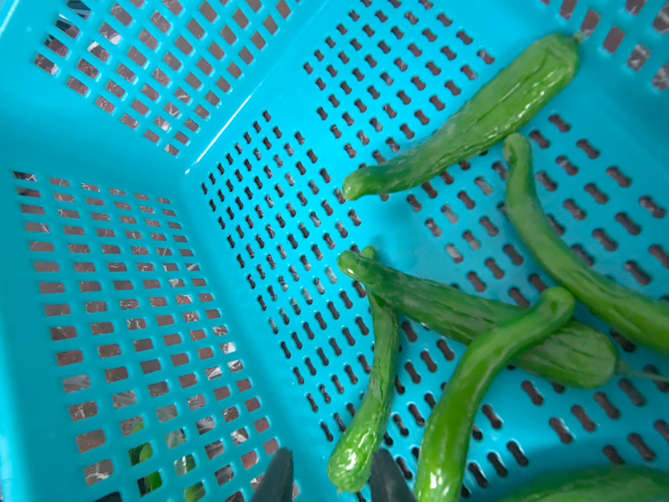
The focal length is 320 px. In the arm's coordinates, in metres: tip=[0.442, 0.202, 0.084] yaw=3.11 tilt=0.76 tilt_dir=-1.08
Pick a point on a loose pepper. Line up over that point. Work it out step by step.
Loose pepper: pixel (369, 397)
Going straight down, the gripper lands at: (377, 428)
Gap right in the picture ≈ -0.003 m
Gap up in the picture ≈ 0.012 m
Picture right, in the arm's axes = (cos(yaw), sin(yaw)) = (cos(3.11), sin(3.11)) = (-1.000, 0.032)
Picture up, in the arm's axes = (-sin(yaw), cos(yaw)) = (-0.032, -1.000)
Move = gap right × picture right + gap up × picture up = -0.003 × (-1.000, 0.032) + 0.012 × (-0.032, -1.000) = (0.003, -0.012) m
Target = tip + move = (0.442, 0.202) + (0.003, -0.012) = (0.445, 0.190) m
Distance to move = √(0.003² + (-0.012)²) = 0.012 m
Already lined up (within 0.02 m)? 0.012 < 0.02, so yes
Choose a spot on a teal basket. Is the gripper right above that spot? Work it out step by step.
Teal basket: pixel (87, 125)
Going straight down, the gripper lands at: (377, 428)
Gap right in the picture ≈ -0.154 m
Gap up in the picture ≈ 0.147 m
Picture right, in the arm's axes = (cos(yaw), sin(yaw)) = (cos(3.11), sin(3.11)) = (-1.000, 0.032)
Picture up, in the arm's axes = (-sin(yaw), cos(yaw)) = (-0.032, -1.000)
Move = gap right × picture right + gap up × picture up = -0.154 × (-1.000, 0.032) + 0.147 × (-0.032, -1.000) = (0.149, -0.152) m
Target = tip + move = (0.442, 0.202) + (0.149, -0.152) = (0.591, 0.050) m
Distance to move = √(0.149² + (-0.152)²) = 0.213 m
Lined up (within 0.02 m)? 0.213 ≥ 0.02, so no
